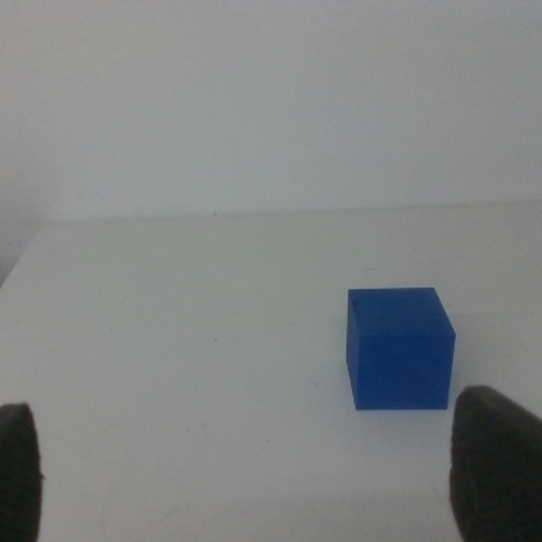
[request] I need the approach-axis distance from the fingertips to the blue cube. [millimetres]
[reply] 226 millimetres
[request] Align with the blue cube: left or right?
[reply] right
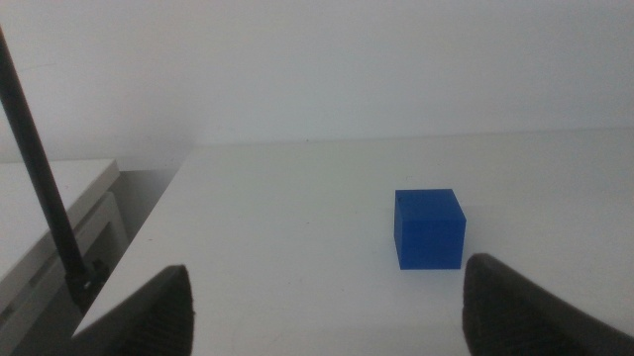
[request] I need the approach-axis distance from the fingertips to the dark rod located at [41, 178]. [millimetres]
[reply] 292 millimetres
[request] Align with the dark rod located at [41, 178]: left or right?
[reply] left
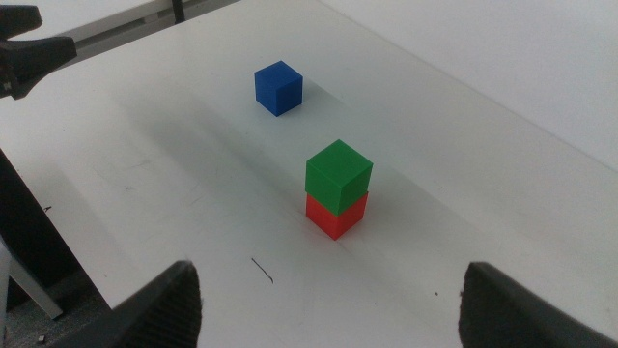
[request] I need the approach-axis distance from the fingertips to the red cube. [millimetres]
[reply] 340 millimetres
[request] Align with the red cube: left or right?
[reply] right
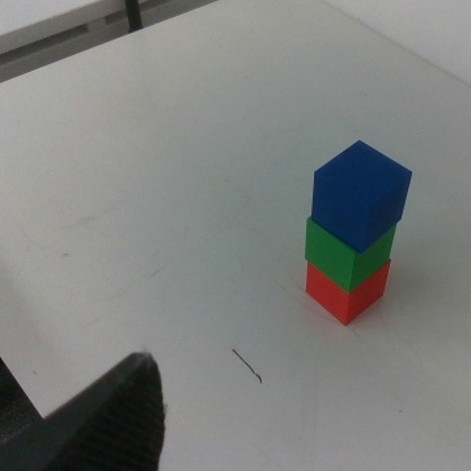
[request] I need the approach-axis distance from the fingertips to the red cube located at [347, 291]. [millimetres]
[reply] 328 millimetres
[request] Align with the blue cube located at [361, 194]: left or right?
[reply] right
